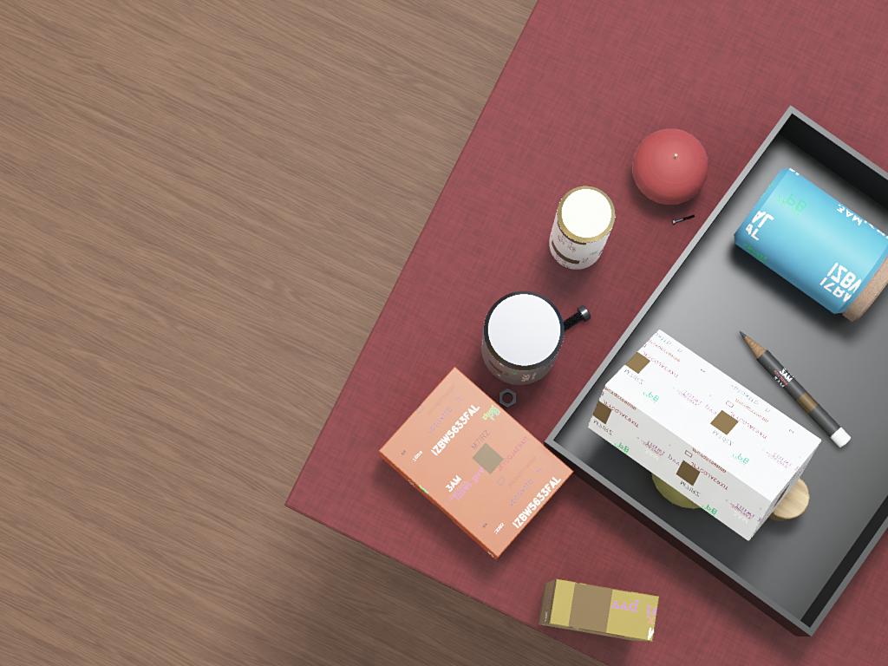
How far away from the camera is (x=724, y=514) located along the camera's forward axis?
5.299 feet

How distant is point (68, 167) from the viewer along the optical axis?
254.5 cm

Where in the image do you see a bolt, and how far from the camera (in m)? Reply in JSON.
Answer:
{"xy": [577, 317], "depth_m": 1.766}

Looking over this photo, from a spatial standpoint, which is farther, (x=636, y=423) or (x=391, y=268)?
(x=391, y=268)

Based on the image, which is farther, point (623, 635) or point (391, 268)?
point (391, 268)

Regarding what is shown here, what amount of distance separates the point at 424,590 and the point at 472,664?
0.118 meters

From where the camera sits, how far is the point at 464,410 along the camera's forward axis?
1700mm

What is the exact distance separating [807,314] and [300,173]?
0.970 metres

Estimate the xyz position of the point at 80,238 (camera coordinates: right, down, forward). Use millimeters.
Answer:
(-506, -131, 2529)

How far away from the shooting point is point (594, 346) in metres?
1.774

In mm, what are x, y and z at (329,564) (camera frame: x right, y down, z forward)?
(-155, 313, 2457)

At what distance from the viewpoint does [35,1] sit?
2.584m

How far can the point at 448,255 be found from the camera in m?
1.789

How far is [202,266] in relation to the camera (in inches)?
99.33

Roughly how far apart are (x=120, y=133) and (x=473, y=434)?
1052 mm

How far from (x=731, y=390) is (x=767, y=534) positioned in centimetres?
18.0

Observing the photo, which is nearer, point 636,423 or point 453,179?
point 636,423

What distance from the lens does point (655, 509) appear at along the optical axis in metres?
1.746
